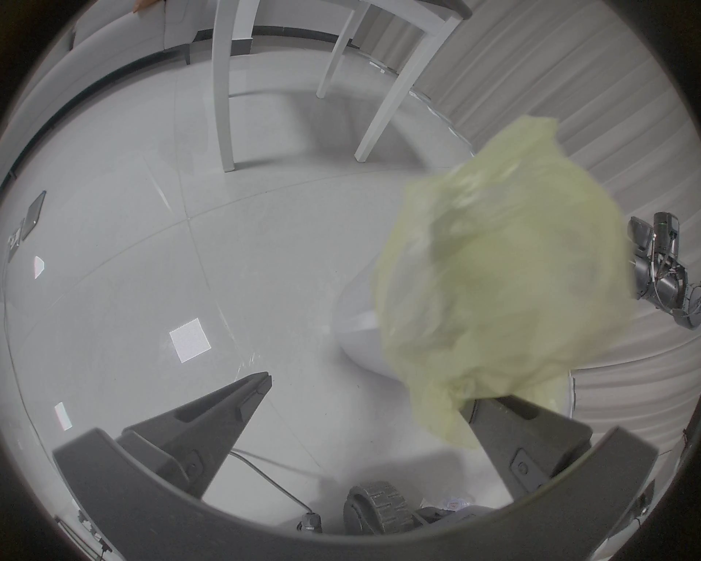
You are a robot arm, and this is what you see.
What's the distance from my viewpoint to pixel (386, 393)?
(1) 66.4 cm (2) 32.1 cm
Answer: (2) 32.1 cm
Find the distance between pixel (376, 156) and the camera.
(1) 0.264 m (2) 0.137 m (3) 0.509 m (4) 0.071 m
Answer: (3) 0.509 m
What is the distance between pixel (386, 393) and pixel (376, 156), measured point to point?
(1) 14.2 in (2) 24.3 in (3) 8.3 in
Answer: (2) 24.3 in
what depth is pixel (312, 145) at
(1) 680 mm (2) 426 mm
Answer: (2) 426 mm
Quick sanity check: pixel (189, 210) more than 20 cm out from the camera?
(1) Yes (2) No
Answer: (1) Yes
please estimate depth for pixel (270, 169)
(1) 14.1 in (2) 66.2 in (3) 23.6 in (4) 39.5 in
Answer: (1) 14.1 in
